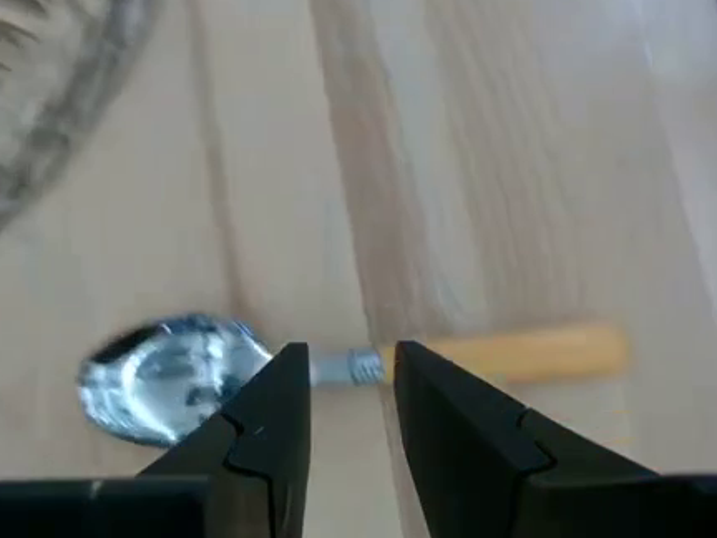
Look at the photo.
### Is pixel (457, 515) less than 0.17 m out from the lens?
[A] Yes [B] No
[A]

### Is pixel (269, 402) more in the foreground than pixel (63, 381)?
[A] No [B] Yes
[B]

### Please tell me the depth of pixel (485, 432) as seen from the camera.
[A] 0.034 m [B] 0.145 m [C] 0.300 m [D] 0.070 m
[D]

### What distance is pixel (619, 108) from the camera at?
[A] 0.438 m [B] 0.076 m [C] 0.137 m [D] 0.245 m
[D]

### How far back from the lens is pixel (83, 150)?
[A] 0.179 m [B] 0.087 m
[A]

